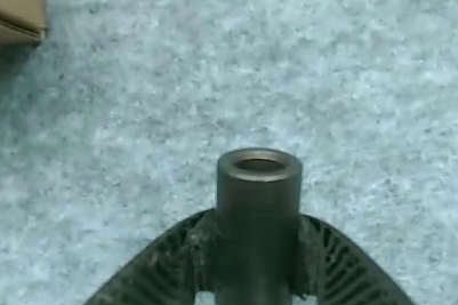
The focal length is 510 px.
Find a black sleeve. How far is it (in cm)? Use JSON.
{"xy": [258, 197], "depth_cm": 10.7}
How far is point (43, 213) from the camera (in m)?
0.15
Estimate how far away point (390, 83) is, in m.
0.14
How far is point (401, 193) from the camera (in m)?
0.14
